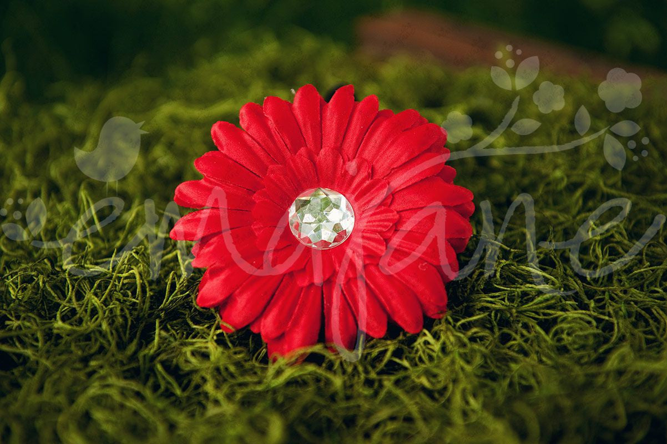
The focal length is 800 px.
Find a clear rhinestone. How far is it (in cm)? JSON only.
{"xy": [321, 218], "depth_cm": 27.1}
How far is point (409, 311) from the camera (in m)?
0.26
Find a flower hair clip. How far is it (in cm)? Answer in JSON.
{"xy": [326, 221], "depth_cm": 27.0}
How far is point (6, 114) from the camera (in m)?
0.39
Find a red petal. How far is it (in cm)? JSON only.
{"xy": [430, 195], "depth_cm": 26.8}
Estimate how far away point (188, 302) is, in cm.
29.1
